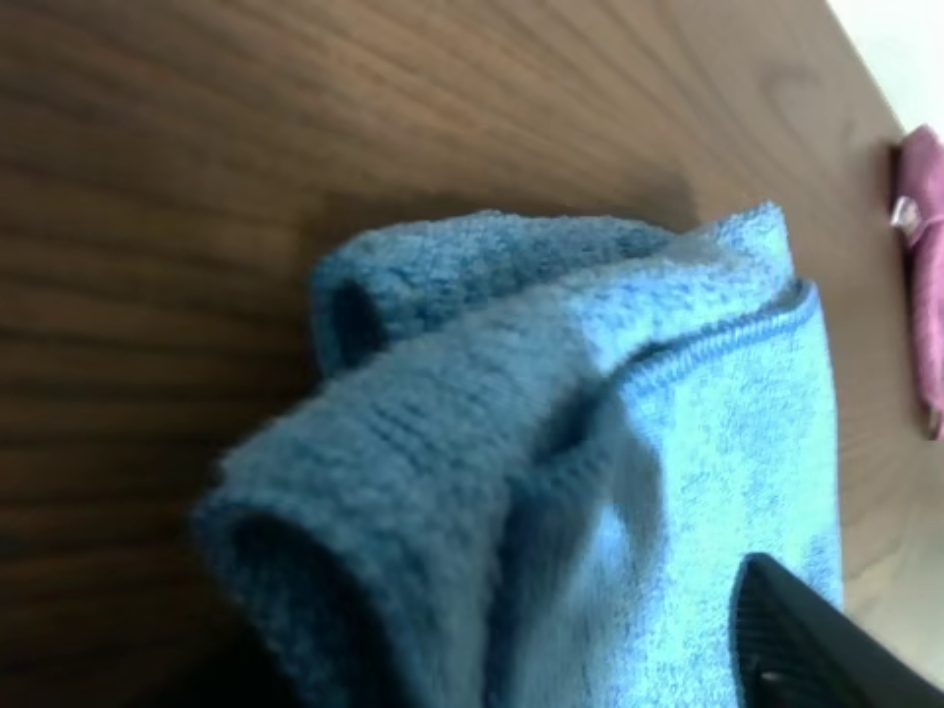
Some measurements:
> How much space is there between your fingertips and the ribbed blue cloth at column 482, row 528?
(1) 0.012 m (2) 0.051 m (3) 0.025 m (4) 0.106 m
(3) 0.025 m
